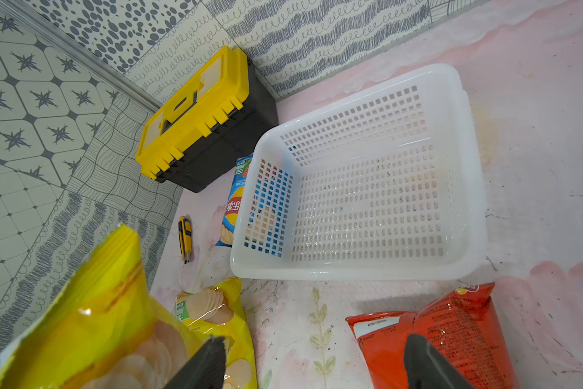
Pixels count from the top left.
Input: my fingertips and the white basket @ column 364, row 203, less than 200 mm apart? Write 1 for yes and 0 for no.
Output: 0
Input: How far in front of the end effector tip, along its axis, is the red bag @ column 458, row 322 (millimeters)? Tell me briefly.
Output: The red bag @ column 458, row 322: 107 mm.
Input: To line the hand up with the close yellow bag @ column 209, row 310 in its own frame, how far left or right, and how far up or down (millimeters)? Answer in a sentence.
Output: The gripper should go 177 mm to the left and 249 mm down.
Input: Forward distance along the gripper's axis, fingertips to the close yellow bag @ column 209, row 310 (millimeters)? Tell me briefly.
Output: Approx. 243 mm.
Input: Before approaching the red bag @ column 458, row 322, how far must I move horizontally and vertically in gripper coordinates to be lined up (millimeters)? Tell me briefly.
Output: You'd move 139 mm to the right and 112 mm down.
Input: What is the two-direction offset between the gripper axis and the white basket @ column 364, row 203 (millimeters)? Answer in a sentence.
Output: Move the gripper 86 mm to the right and 100 mm down.
